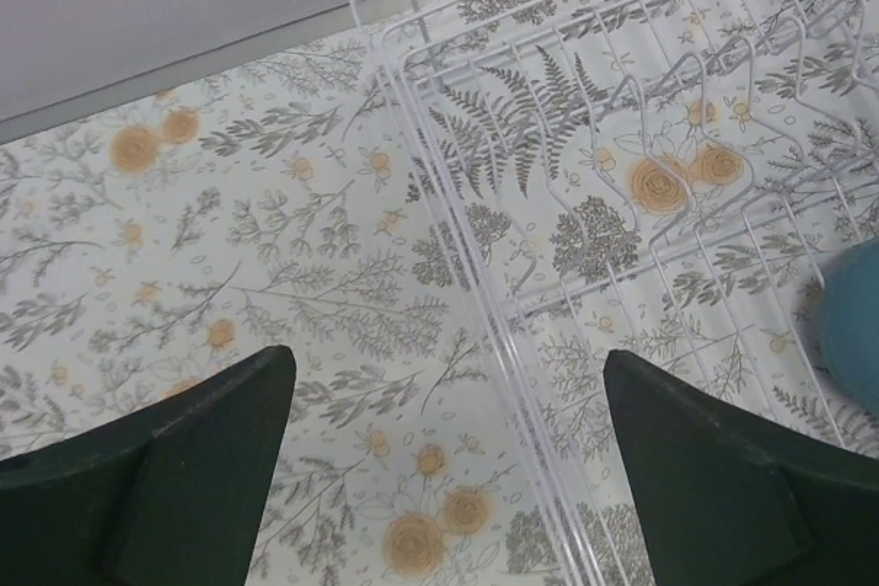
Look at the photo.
Input: Is the dish rack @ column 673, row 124 on the left or right of the gripper as seen in the photo?
Output: The answer is right.
Input: Looking at the image, is the blue bowl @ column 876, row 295 situated on the gripper's left or right?
Output: The answer is right.
Input: Approach-axis distance from fingertips to the dish rack, please. I need it in millimetres. No need to be exact.
Output: 254 mm.
